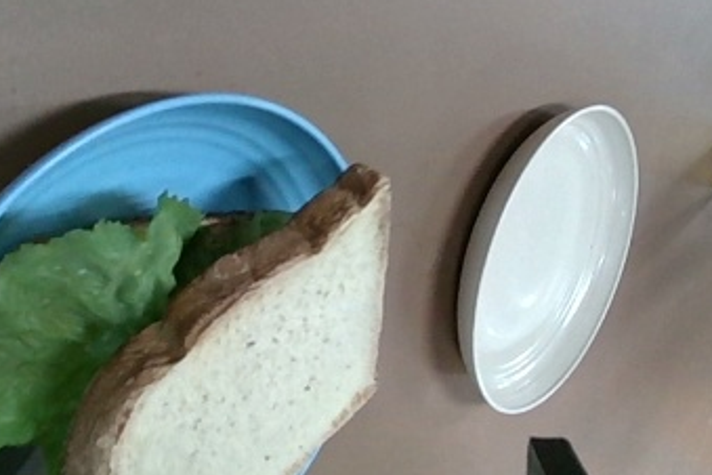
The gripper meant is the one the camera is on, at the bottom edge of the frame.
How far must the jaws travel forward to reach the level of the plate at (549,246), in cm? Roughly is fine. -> 37
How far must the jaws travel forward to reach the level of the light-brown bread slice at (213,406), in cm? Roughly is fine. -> 7
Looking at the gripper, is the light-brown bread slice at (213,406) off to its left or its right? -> left
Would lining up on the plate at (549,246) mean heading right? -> yes
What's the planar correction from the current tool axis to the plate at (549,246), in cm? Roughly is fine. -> right: 15 / down: 3
